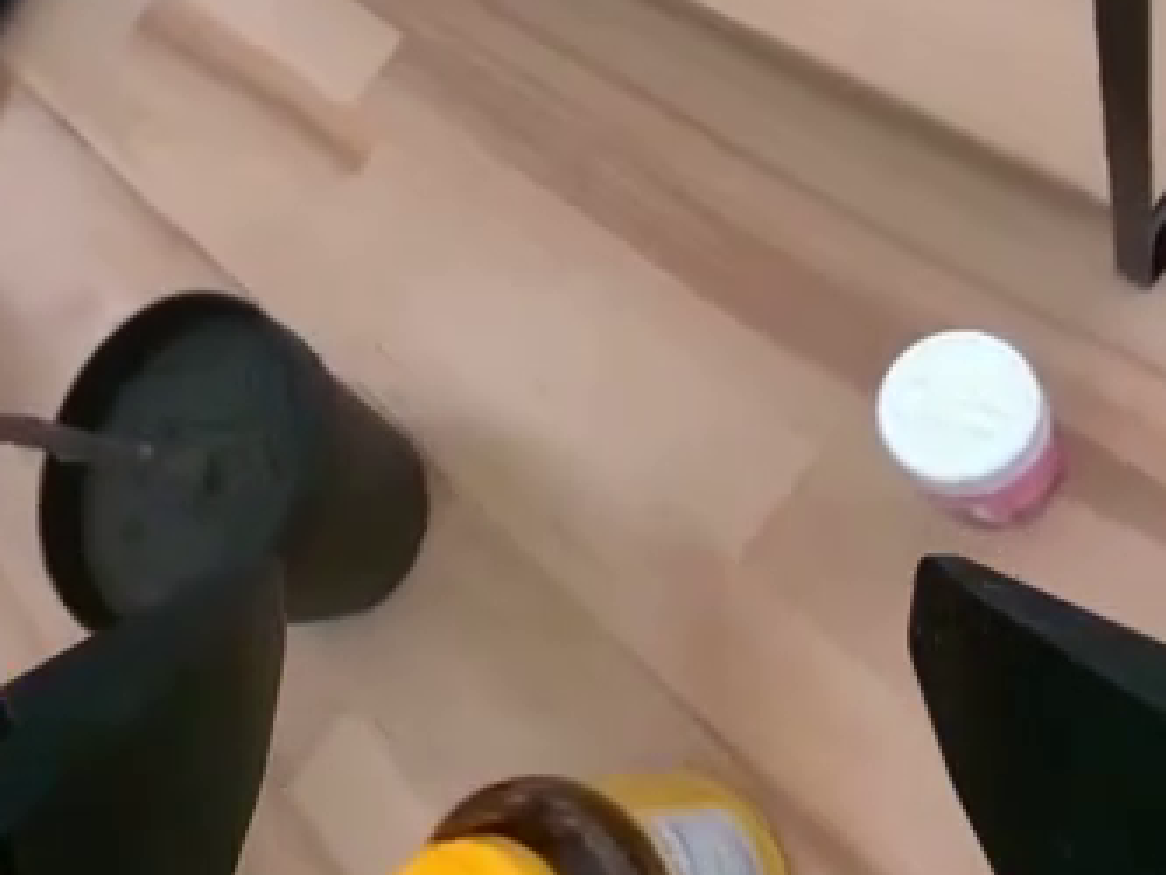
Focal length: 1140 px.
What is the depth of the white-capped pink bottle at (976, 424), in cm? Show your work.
Real span ≈ 3.9 cm
Edge pixels: (916, 485), (1032, 369)
Span in pixels = √((1032 - 916)² + (485 - 369)²) = 164 px
Depth = focal length × real span / span in pixels = 1140 × 3.9 / 164 = 27.1 cm
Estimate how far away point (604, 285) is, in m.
0.427
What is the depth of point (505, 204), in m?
0.459
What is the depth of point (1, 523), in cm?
56.3
